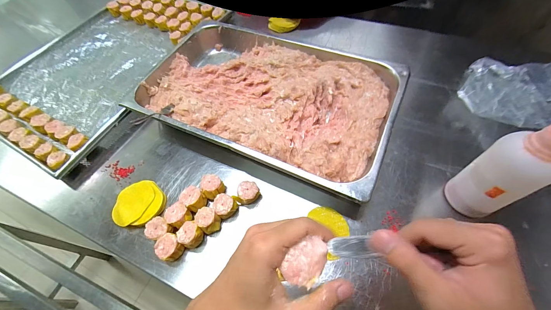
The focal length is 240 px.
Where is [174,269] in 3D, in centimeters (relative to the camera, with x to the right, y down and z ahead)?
(-16.4, 18.5, 39.5)

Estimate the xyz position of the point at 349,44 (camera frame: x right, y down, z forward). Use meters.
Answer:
(0.200, -0.296, 0.654)

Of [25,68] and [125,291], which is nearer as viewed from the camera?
[25,68]

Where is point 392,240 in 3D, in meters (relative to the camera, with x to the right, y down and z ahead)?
(0.093, 0.067, 0.193)

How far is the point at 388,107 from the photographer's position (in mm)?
465

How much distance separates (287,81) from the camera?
0.535 m

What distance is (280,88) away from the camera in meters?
0.527

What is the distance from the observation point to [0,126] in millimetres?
539

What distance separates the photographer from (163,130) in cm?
54.9

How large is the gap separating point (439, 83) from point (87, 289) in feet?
3.119

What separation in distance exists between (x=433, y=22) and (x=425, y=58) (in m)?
0.707

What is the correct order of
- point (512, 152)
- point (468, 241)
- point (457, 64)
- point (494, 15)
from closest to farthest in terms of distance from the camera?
point (468, 241) → point (512, 152) → point (457, 64) → point (494, 15)

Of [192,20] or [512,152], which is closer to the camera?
[512,152]

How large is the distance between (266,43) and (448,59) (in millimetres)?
467

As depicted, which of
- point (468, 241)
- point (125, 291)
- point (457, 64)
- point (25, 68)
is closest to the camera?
point (468, 241)

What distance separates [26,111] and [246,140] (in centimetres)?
53.7

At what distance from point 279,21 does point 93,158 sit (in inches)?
23.49

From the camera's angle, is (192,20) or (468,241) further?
(192,20)

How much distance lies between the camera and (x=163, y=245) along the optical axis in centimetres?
38.4

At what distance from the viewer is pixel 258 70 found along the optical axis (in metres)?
0.570

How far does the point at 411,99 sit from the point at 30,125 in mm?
851

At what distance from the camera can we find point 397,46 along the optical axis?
634 millimetres

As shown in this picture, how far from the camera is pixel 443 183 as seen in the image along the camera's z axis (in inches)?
17.06
